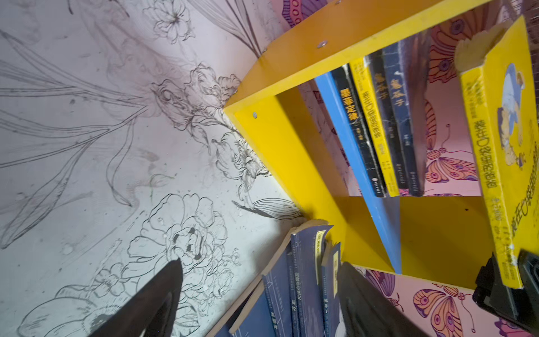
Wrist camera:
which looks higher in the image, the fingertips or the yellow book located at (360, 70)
In the image, the yellow book located at (360, 70) appears higher than the fingertips.
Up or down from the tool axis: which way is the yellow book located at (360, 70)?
To aim directly at the yellow book located at (360, 70), the end effector must shift, in its own frame, up.
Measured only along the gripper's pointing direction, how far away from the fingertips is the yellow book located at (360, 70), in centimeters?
The fingertips would come level with the yellow book located at (360, 70) after a forward move of 13 centimeters.
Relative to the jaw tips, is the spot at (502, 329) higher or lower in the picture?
The spot at (502, 329) is lower in the picture.
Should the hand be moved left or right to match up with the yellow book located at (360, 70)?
To center on the yellow book located at (360, 70), the arm must translate right.
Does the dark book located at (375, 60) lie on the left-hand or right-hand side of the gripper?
Relative to my fingers, the dark book located at (375, 60) is on my right.
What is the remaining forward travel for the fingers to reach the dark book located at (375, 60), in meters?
The remaining forward travel before the fingers are even with the dark book located at (375, 60) is 0.13 meters.
